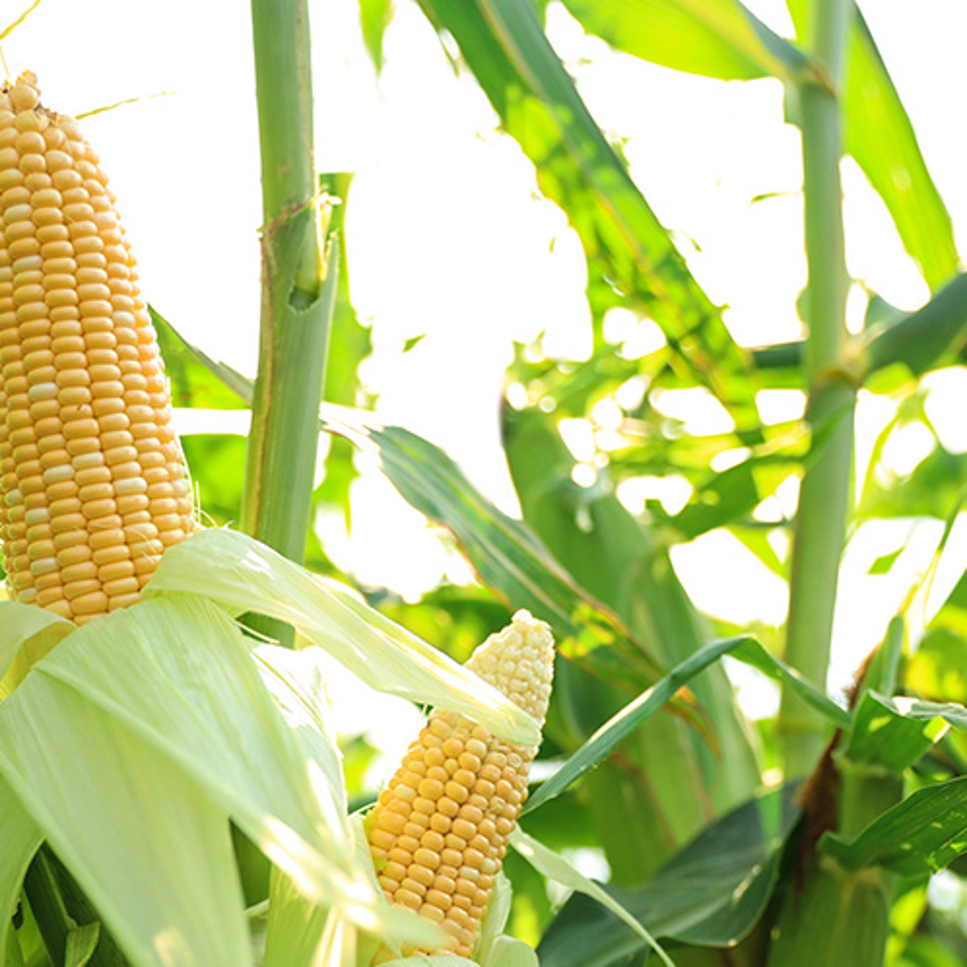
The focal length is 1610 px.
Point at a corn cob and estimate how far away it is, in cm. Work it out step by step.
Pixel: (65, 367)
Endpoints: (16, 80), (107, 610)
Size in pixels = √((107 − 16)² + (610 − 80)²) = 538 px
Physical size ≈ 14.3 cm
Distance from the camera = focal length × physical size / size in pixels = 1610 × 14.3 / 538 = 42.8 cm
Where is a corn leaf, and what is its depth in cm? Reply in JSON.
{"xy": [162, 824], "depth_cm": 34.5}
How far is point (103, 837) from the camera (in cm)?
34.3
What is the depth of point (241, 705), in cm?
38.2
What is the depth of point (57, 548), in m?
0.426
